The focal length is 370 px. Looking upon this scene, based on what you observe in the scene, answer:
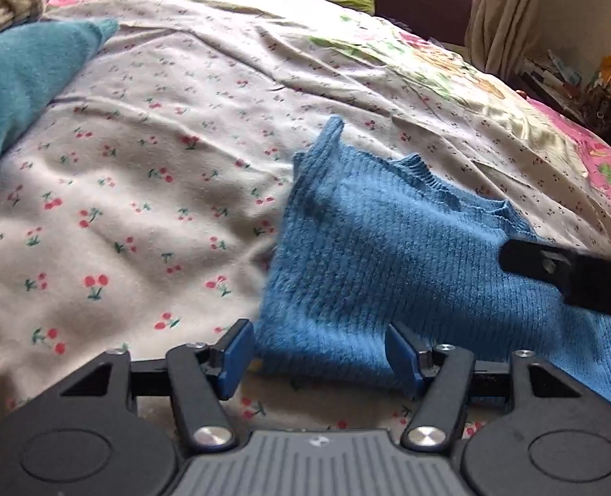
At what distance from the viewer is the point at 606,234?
445 millimetres

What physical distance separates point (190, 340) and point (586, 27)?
96.24 inches

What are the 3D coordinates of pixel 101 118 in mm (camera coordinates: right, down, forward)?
(-171, -107, 257)

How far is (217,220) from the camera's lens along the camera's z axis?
9.79 inches

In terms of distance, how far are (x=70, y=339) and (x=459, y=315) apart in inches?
9.06

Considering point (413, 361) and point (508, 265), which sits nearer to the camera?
point (413, 361)

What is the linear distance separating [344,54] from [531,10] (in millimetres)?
1693

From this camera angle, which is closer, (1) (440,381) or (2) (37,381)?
(1) (440,381)

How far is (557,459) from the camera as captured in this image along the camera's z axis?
0.045 m

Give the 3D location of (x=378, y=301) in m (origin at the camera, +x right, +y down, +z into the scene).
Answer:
(0.044, 0.033, 0.218)

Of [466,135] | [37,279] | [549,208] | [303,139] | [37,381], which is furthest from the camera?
[466,135]

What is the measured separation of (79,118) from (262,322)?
235mm

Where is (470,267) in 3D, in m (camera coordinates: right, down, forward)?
(0.118, 0.014, 0.244)

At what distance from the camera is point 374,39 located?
0.748 m

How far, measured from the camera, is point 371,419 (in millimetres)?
173

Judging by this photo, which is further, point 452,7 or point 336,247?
point 452,7

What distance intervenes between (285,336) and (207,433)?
0.117 meters

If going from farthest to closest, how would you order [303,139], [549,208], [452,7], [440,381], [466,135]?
1. [452,7]
2. [466,135]
3. [549,208]
4. [303,139]
5. [440,381]

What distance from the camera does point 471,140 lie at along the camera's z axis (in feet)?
1.590

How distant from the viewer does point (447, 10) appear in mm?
1625

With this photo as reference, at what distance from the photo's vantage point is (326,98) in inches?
16.54

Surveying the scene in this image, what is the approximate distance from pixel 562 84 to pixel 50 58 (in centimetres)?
197.4

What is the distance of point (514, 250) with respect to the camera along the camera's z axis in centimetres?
15.5
